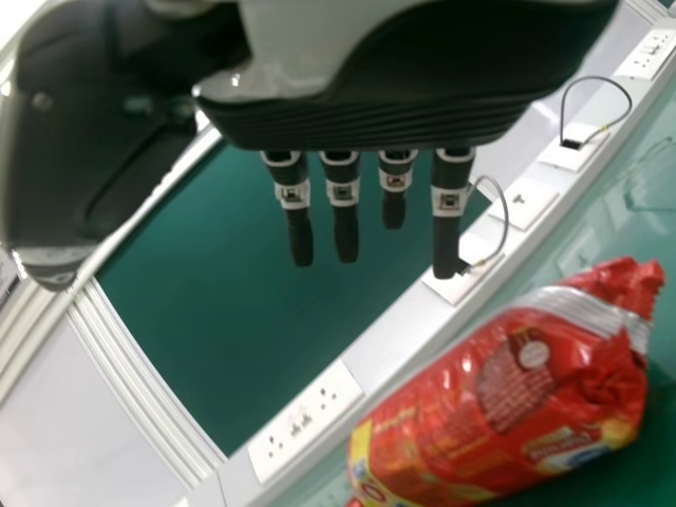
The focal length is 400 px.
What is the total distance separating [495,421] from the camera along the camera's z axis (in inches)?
3.77

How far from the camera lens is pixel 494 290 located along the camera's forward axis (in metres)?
0.51

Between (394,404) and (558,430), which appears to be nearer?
(558,430)

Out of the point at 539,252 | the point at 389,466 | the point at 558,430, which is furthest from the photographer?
the point at 539,252

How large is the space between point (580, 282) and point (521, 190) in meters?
0.51

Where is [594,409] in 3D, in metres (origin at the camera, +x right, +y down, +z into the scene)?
(0.056, 0.037, 0.082)

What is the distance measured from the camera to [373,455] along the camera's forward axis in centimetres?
13.5

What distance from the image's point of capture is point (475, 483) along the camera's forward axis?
0.10 m

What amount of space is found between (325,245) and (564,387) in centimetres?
52.8

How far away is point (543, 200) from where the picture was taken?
53.7 cm

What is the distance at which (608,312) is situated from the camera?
99 millimetres

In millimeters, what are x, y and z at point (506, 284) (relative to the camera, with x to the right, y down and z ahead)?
(195, 41, 510)

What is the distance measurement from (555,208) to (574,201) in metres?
0.04

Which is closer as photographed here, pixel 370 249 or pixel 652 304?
pixel 652 304

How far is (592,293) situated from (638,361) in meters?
0.03

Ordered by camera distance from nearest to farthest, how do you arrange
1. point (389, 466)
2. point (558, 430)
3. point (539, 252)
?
1. point (558, 430)
2. point (389, 466)
3. point (539, 252)

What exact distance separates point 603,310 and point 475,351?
0.126 feet

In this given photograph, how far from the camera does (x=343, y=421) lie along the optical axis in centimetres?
46.5

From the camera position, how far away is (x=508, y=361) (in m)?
0.10

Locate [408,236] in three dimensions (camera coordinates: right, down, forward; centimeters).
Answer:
(7.2, -2.7, 59.2)

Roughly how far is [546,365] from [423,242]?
503mm

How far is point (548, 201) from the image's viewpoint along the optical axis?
532 mm

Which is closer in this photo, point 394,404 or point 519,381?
point 519,381
